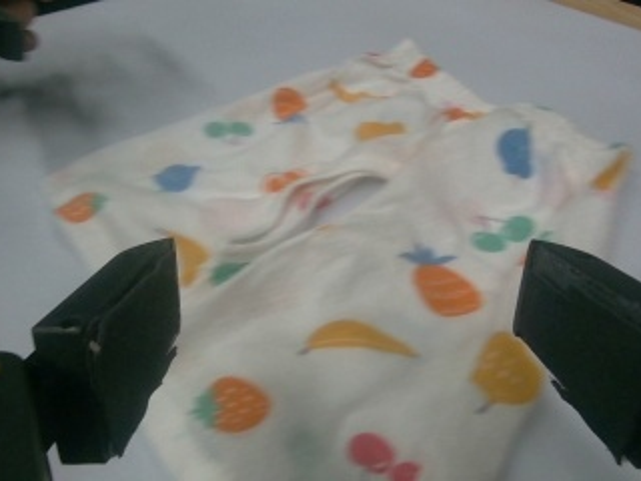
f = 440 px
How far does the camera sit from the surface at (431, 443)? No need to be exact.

Roughly 16 centimeters from the viewpoint.

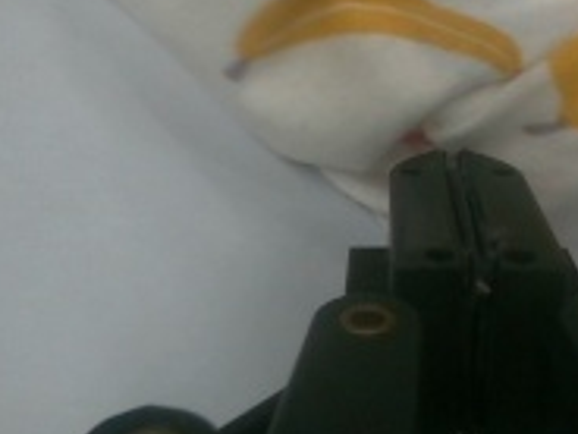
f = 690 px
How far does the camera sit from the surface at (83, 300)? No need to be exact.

Roughly 11 centimeters from the viewpoint.

